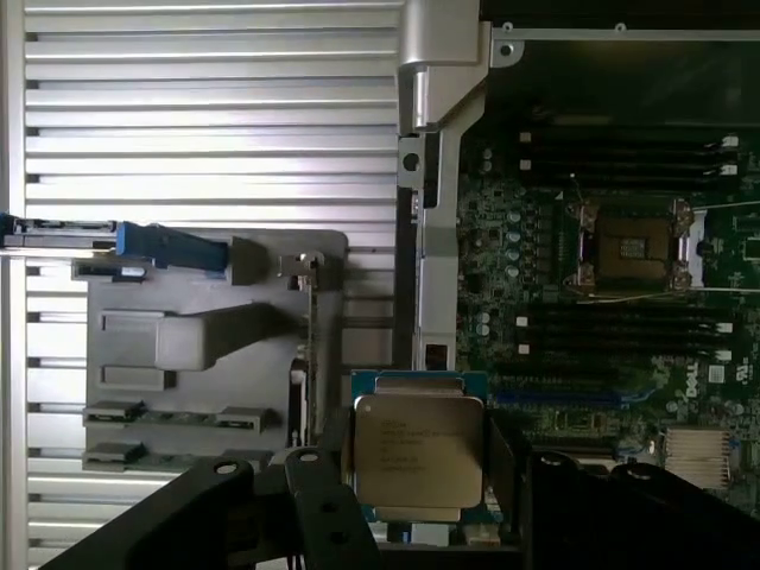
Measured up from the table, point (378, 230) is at 0mm.
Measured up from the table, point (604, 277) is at 17mm.
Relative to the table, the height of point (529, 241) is 17mm.
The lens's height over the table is 384mm.
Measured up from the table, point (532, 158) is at 25mm.
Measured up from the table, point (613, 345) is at 16mm.
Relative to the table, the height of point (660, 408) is 16mm.
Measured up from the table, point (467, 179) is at 17mm.
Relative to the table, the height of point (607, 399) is 17mm.
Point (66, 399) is 0mm above the table.
